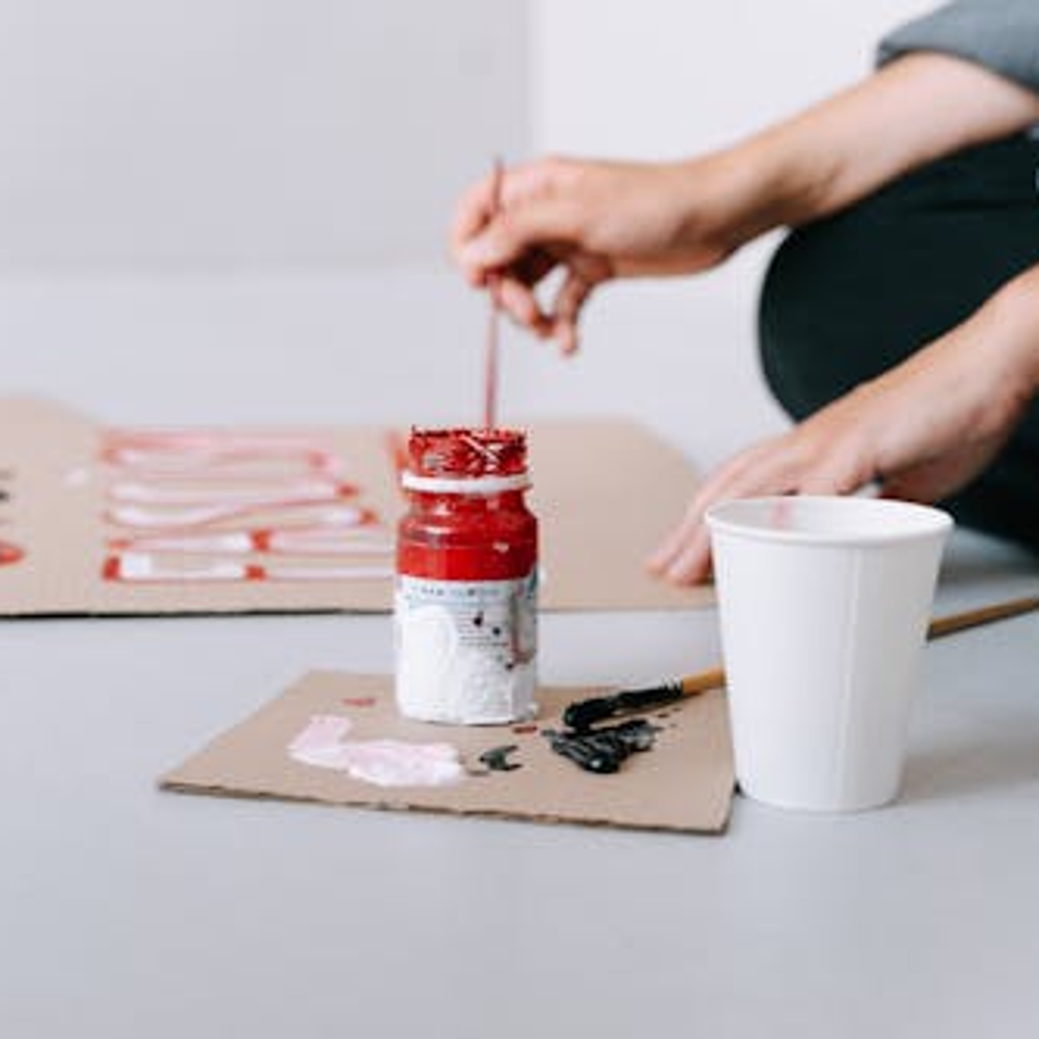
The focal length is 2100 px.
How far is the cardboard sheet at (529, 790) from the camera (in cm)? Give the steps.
Edge pixels: (158, 779), (732, 811)
True size ≈ 28.3 cm
Size in the image = √((732 - 158)² + (811 - 779)²) = 575 px
Depth = focal length × true size / size in the image = 2100 × 28.3 / 575 = 103.4 cm
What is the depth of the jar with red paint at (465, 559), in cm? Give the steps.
Edge pixels: (465, 428), (465, 725)
True size ≈ 15.4 cm
Size in the image = 725 - 428 = 297 px
Depth = focal length × true size / size in the image = 2100 × 15.4 / 297 = 108.9 cm
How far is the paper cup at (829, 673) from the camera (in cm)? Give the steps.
Edge pixels: (829, 495), (829, 812)
True size ≈ 14.6 cm
Size in the image = 812 - 495 = 317 px
Depth = focal length × true size / size in the image = 2100 × 14.6 / 317 = 96.7 cm
